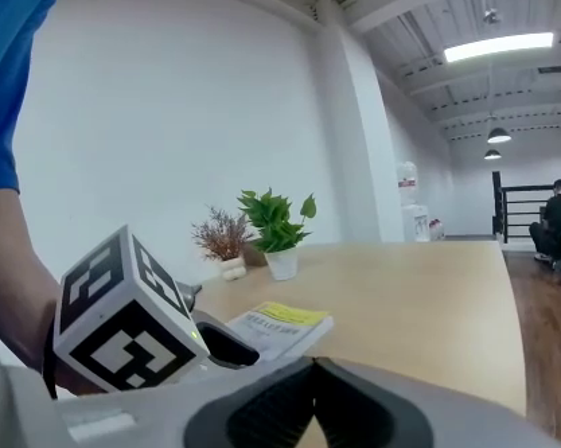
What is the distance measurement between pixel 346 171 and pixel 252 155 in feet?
2.523

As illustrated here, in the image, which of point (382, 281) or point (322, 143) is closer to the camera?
point (382, 281)

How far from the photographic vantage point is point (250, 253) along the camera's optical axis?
2.967 ft

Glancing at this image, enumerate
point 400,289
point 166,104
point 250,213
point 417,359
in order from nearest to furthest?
1. point 417,359
2. point 400,289
3. point 250,213
4. point 166,104

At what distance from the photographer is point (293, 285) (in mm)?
546

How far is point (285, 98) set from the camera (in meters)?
1.293

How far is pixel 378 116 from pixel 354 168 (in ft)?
1.949

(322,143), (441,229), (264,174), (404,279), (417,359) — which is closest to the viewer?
(417,359)

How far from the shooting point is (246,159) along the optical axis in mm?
1092

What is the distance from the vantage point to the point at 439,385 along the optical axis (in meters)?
0.123

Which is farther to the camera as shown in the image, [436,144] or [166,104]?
[436,144]

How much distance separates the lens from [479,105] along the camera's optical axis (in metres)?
2.839

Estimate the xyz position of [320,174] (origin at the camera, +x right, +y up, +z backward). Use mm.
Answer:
(280, 361, -1432)

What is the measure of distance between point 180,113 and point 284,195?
2.259ft

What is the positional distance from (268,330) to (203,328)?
151 mm

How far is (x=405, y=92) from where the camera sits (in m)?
2.742

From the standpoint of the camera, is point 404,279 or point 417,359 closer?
point 417,359

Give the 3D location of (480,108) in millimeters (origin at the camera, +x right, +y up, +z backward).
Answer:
(4056, 2732, -2830)

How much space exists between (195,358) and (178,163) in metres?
0.945

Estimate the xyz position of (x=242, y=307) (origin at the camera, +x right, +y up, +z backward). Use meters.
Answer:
(-0.097, -0.200, -0.471)

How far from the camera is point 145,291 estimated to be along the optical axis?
93 millimetres

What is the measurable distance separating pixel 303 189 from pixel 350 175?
446 mm

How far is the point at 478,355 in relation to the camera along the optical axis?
13.1 cm
